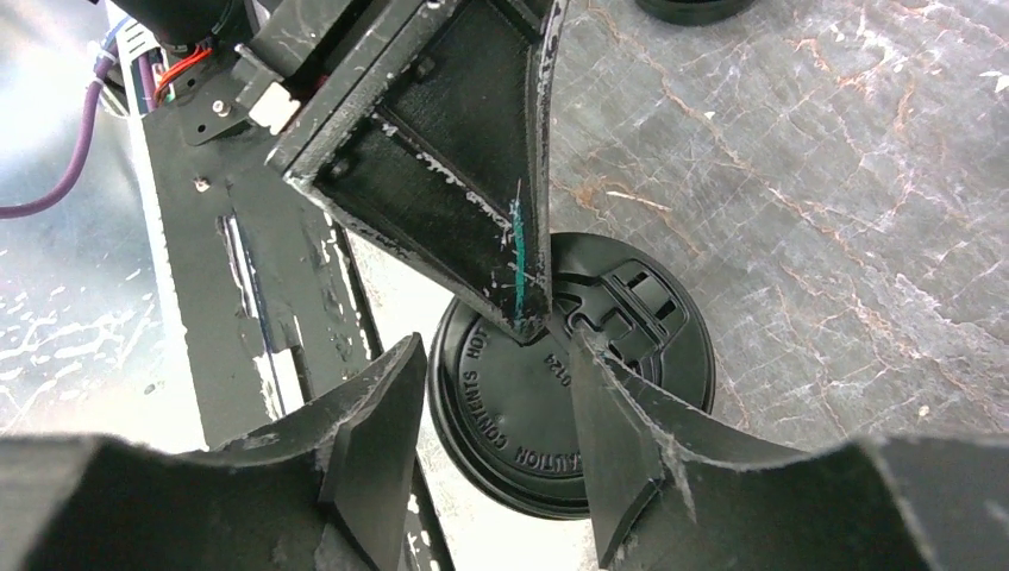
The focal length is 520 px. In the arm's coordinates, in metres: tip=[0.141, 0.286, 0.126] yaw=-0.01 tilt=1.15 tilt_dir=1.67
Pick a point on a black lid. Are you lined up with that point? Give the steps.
Black lid: at (502, 413)
Where the gripper would land if lowered vertically: (504, 349)
Gap right in the image ≈ -0.001 m
Gap up in the image ≈ -0.019 m
Image right, in the arm's axes = (cos(yaw), sin(yaw)) = (cos(-0.01), sin(-0.01)) = (1.000, -0.010)
Image up, in the arm's axes = (-sin(yaw), cos(yaw)) = (0.010, 1.000)
Move = gap right · image right + gap up · image up = -0.001 · (1.000, -0.010) + (-0.019) · (0.010, 1.000) = (-0.001, -0.019) m
Goal = tip + move = (0.141, 0.286) + (-0.001, -0.019) = (0.140, 0.267) m
Distance to move = √((-0.001)² + (-0.019)²) = 0.019 m
Lined up (within 0.02 m)? 0.019 < 0.02, so yes
